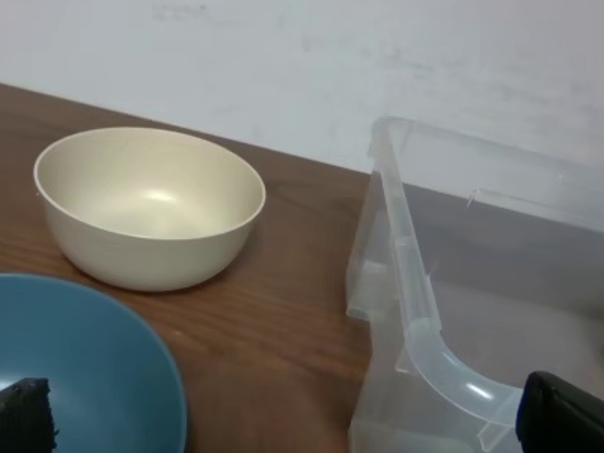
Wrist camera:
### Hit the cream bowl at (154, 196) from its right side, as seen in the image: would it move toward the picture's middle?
No.

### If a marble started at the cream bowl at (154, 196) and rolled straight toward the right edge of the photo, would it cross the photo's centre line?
Yes.

